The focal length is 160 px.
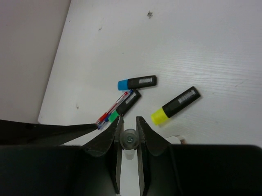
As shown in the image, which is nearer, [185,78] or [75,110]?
[185,78]

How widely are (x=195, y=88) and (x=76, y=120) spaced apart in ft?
1.275

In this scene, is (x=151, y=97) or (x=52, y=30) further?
(x=52, y=30)

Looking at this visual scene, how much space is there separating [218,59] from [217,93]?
0.061m

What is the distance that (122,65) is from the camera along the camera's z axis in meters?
0.434

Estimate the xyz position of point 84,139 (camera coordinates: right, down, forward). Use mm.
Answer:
(-135, 128, 483)

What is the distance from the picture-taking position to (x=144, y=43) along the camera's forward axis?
399mm

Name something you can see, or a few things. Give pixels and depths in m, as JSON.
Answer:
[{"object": "green highlighter", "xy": [125, 106], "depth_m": 0.385}, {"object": "blue highlighter", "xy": [137, 83], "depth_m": 0.374}]

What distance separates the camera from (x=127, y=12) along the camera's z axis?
1.513ft

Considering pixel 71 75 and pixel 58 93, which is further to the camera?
pixel 58 93

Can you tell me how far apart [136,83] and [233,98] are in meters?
0.196

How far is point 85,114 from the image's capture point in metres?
0.504

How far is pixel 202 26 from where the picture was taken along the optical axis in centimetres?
31.3

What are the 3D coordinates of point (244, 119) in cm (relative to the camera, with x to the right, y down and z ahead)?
(17.6, 3.4, 24.4)

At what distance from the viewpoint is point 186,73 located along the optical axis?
0.316m

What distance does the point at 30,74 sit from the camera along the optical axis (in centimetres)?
67.8

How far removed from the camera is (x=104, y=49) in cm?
49.9

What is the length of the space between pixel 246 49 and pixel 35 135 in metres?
0.325
